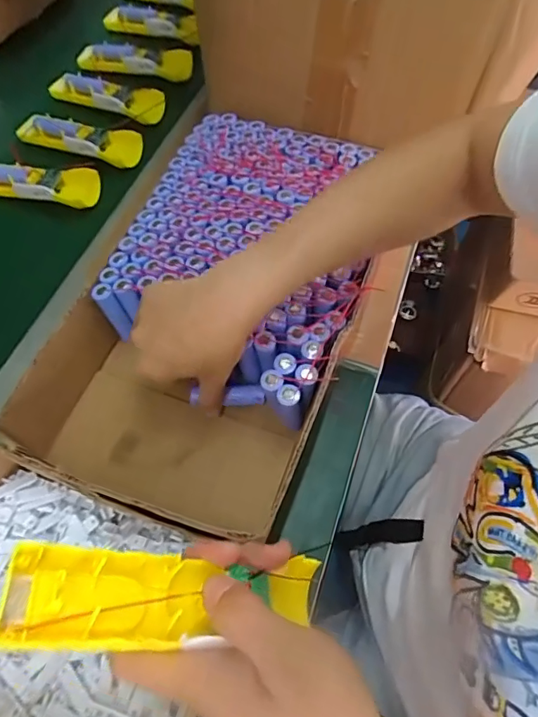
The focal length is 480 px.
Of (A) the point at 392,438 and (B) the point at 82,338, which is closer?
(B) the point at 82,338

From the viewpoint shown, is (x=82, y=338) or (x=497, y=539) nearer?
(x=497, y=539)

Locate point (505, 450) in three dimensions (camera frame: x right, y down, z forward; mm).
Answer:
(125, 48, 251)

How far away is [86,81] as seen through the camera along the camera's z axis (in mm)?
632

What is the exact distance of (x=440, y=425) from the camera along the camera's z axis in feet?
1.924

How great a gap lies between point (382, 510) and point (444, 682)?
0.267 metres

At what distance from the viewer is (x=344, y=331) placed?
1.319ft

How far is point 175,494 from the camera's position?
399mm

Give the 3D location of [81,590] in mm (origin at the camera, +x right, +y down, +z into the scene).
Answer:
(-85, 105, 216)

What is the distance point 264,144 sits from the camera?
0.505 m

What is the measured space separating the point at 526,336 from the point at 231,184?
52.1 cm

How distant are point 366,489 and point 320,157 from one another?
1.224ft

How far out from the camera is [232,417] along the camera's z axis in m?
0.434

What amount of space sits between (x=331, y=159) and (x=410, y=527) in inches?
14.63

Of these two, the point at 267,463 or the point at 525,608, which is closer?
the point at 525,608

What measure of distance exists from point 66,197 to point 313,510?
17.00 inches

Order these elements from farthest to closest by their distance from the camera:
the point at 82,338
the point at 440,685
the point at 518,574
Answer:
the point at 82,338 > the point at 440,685 > the point at 518,574

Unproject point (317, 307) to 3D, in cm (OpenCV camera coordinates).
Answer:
(4.2, -4.4, 41.5)

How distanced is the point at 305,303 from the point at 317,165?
0.553 ft

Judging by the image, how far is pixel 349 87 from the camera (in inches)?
18.90

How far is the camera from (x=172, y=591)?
0.230 m

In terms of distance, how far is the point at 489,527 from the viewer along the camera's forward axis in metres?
0.244

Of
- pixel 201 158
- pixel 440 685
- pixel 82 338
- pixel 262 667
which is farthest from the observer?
pixel 201 158
